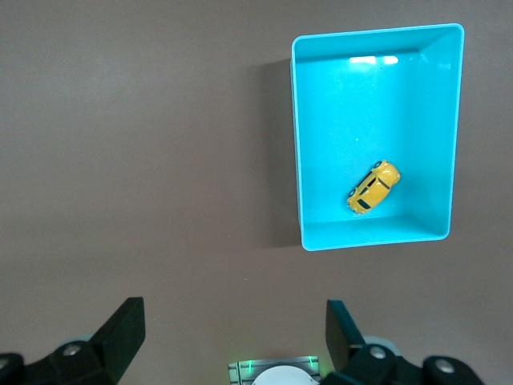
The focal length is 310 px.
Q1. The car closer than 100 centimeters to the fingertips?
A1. yep

